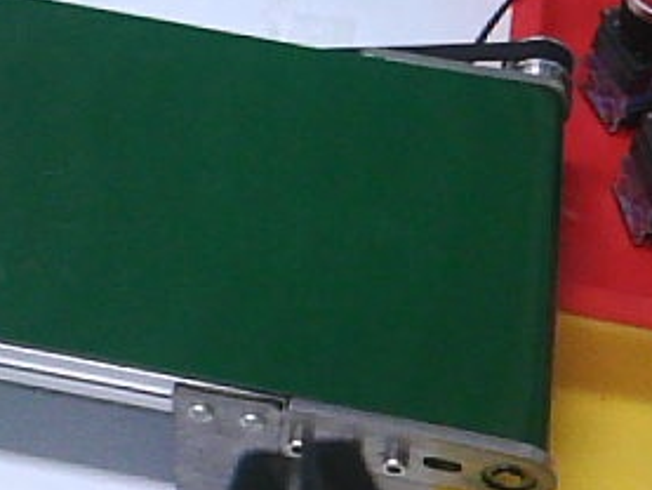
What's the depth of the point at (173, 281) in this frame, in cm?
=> 36.1
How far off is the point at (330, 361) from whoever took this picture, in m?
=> 0.348
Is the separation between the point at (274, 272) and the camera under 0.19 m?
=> Nope.
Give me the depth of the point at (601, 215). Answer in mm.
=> 482
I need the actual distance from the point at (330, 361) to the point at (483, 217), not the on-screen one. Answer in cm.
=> 7.7
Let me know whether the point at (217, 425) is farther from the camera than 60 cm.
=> Nope.
